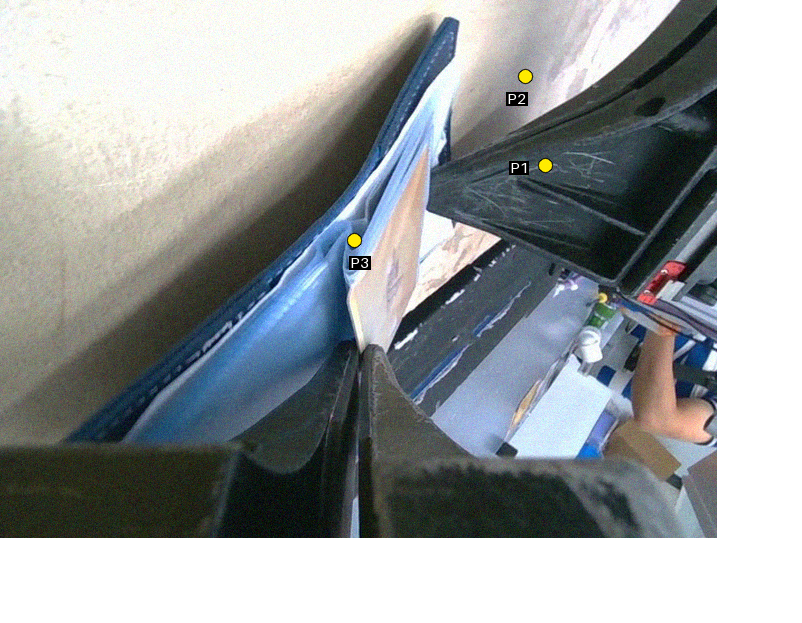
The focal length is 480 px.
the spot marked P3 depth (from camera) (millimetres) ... 137
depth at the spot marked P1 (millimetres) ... 166
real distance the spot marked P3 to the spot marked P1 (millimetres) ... 78
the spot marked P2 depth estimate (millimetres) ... 219
